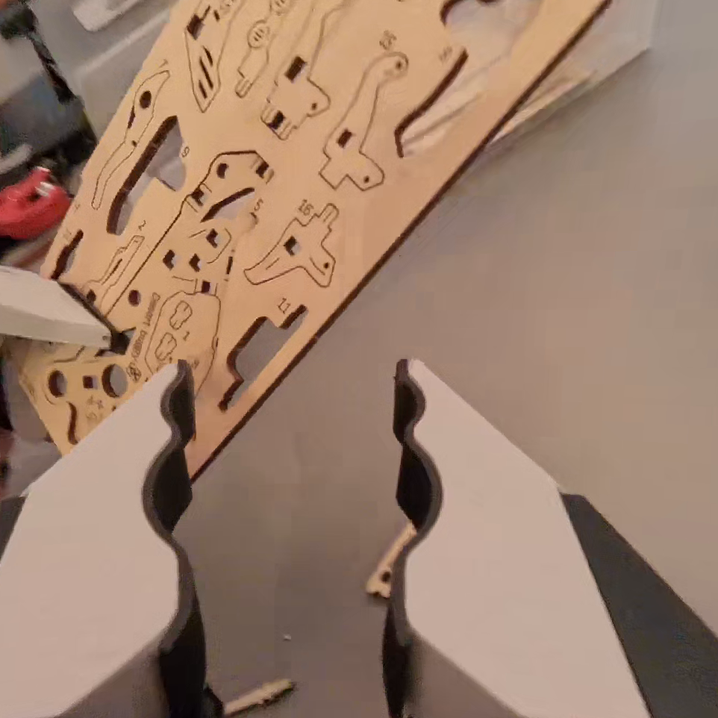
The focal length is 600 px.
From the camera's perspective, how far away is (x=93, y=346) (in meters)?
0.16

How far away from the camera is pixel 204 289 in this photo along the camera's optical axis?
6.01 inches

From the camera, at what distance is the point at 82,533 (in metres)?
0.08

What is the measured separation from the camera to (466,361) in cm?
26.9

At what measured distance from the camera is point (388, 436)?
0.838 feet

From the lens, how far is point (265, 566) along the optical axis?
0.762 feet

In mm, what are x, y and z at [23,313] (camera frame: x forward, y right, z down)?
(158, -92, -11)

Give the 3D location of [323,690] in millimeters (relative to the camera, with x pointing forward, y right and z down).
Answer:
(193, -12, 114)

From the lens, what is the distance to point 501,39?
202 mm

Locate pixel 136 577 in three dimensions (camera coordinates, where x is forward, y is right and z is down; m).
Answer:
(0.072, -0.029, 0.029)

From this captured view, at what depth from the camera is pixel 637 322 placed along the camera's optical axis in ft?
0.83

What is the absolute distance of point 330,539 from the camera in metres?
0.23
